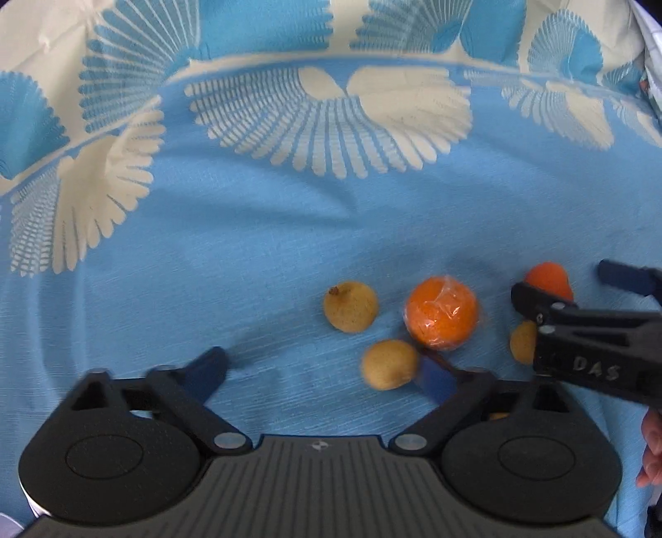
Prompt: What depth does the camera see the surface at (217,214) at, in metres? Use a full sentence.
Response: The surface at (217,214) appears at a camera distance of 0.194 m.

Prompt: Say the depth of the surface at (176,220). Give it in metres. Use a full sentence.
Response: Relative to the camera, the surface at (176,220) sits at a depth of 0.195 m.

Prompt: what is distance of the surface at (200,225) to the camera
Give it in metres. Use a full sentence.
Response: The estimated depth of the surface at (200,225) from the camera is 0.192 m.

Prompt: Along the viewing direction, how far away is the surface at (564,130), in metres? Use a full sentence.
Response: The distance from the camera to the surface at (564,130) is 0.240 m.

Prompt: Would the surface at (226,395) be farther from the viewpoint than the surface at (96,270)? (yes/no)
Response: no

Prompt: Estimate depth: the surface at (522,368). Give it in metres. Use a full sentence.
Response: Along the camera's viewing axis, the surface at (522,368) is 0.146 m out.

